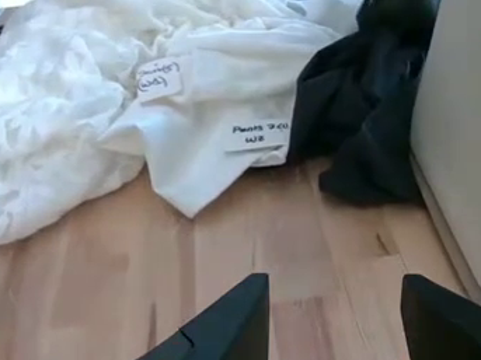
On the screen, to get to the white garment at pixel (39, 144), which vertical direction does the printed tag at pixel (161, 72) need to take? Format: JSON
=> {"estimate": "down"}
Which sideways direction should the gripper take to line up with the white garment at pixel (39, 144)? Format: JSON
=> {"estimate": "left"}
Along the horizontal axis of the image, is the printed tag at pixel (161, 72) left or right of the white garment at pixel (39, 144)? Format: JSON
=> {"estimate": "right"}
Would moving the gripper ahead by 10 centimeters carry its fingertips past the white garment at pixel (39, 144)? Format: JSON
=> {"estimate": false}
